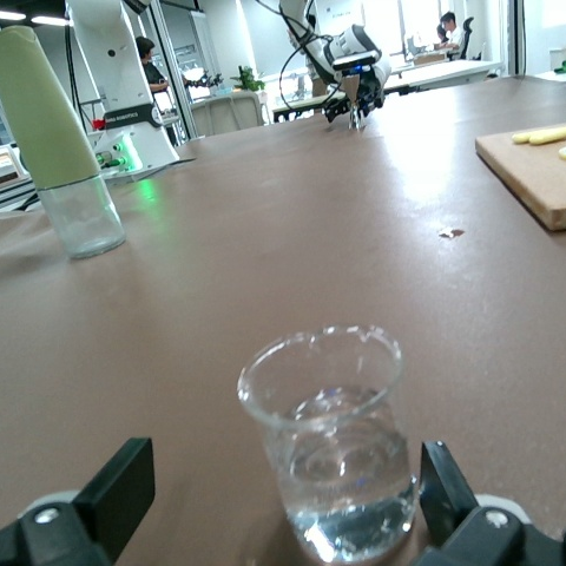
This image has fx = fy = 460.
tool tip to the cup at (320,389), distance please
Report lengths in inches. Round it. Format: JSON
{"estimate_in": 1}
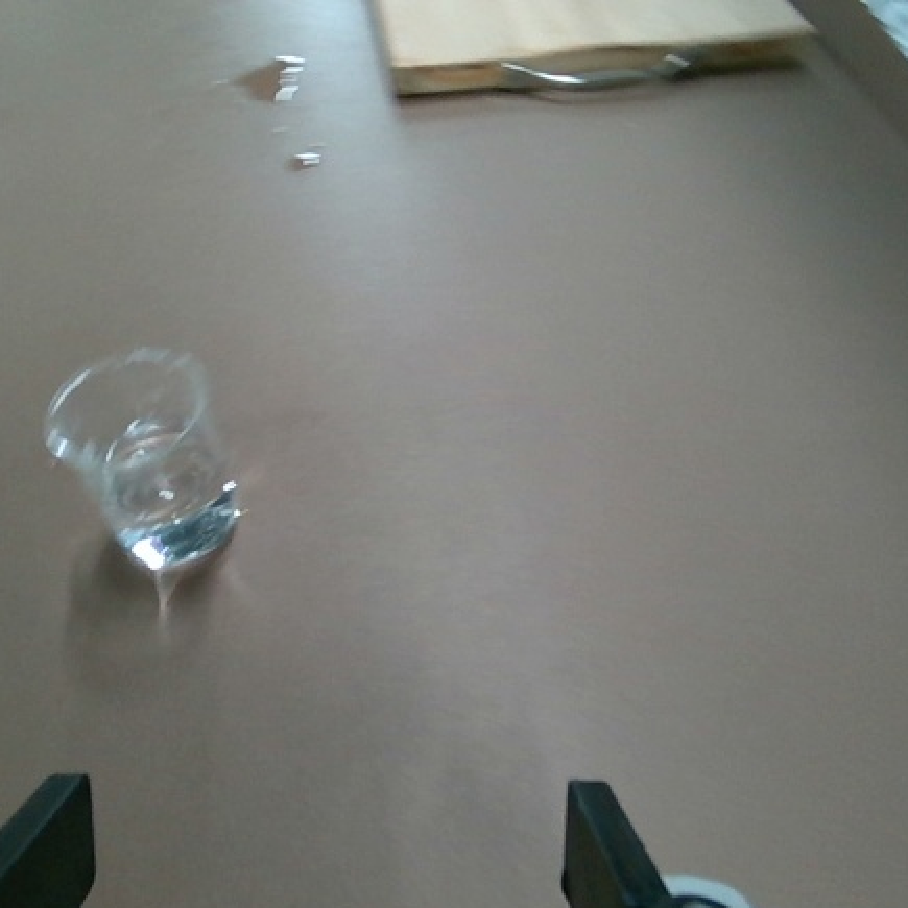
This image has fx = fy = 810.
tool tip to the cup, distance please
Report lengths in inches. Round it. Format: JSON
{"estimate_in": 8}
